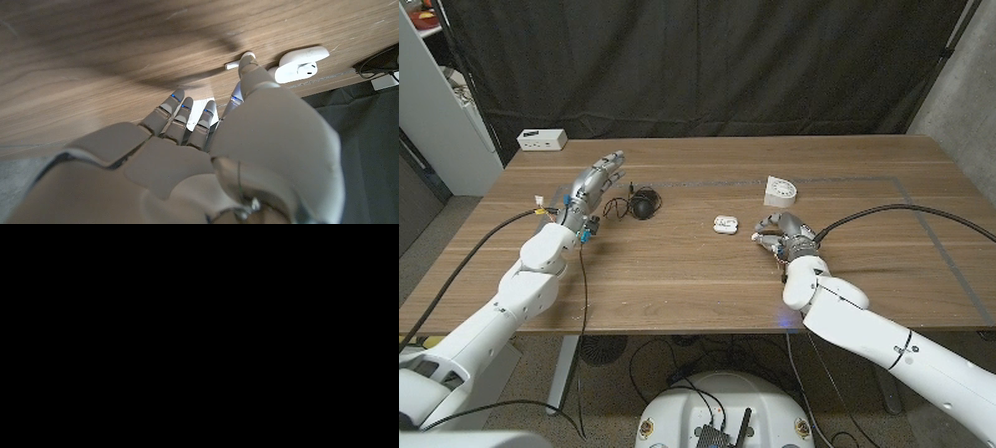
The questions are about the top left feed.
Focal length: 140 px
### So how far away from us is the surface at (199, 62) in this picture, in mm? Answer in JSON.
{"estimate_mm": 144}

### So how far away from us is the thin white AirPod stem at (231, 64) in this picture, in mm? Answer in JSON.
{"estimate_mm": 161}

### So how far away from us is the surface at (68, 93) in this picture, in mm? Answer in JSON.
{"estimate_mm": 143}

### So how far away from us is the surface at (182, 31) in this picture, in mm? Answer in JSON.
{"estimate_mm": 100}

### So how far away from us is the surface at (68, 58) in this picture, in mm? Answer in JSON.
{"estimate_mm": 99}

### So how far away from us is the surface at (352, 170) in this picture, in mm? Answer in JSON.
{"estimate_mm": 597}

